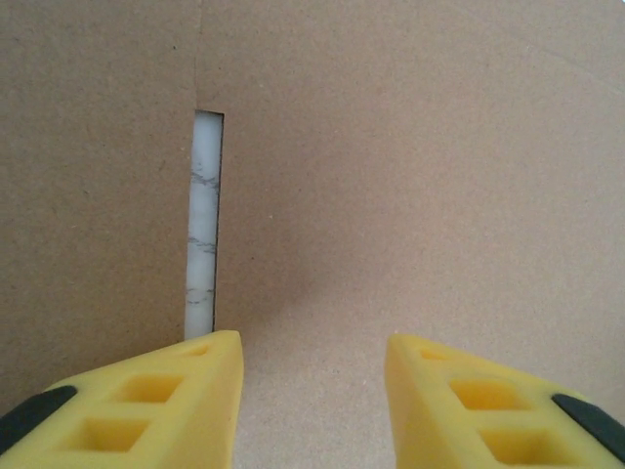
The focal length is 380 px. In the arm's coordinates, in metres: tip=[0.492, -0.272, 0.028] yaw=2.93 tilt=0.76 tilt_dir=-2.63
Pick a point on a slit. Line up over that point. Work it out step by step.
Slit: pixel (202, 220)
Going straight down, the gripper lands at: (287, 338)
Gap right in the image ~ -0.023 m
Gap up in the image ~ 0.032 m
Image right, in the arm's axes = (cos(yaw), sin(yaw)) = (cos(2.93), sin(2.93)) = (-0.978, 0.210)
Image up, in the arm's axes = (-sin(yaw), cos(yaw)) = (-0.210, -0.978)
Move = gap right * image right + gap up * image up = -0.023 * (-0.978, 0.210) + 0.032 * (-0.210, -0.978) = (0.016, -0.036) m
Target = tip + move = (0.492, -0.272) + (0.016, -0.036) = (0.508, -0.308) m
Length of the move = sqrt(0.016**2 + (-0.036)**2) = 0.039 m
Lined up before moving (within 0.02 m)? 0.039 >= 0.02, so no
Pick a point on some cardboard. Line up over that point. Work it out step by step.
Cardboard: pixel (410, 195)
Going straight down, the gripper lands at: (287, 338)
Gap right in the image ~ 0.047 m
Gap up in the image ~ 0.041 m
Image right, in the arm's axes = (cos(yaw), sin(yaw)) = (cos(2.93), sin(2.93)) = (-0.978, 0.210)
Image up, in the arm's axes = (-sin(yaw), cos(yaw)) = (-0.210, -0.978)
Move = gap right * image right + gap up * image up = 0.047 * (-0.978, 0.210) + 0.041 * (-0.210, -0.978) = (-0.055, -0.030) m
Target = tip + move = (0.492, -0.272) + (-0.055, -0.030) = (0.437, -0.302) m
Length of the move = sqrt((-0.055)**2 + (-0.030)**2) = 0.063 m
Lined up before moving (within 0.02 m)? 0.063 >= 0.02, so no
